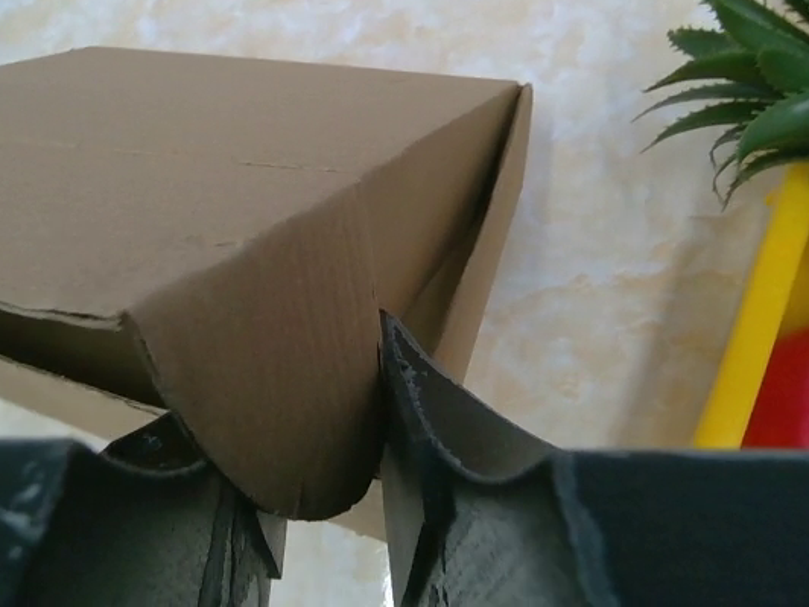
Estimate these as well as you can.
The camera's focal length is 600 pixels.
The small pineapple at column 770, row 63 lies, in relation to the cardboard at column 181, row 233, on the right side of it in the image.
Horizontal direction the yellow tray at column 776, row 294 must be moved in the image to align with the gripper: left.
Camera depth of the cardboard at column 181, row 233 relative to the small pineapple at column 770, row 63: closer.
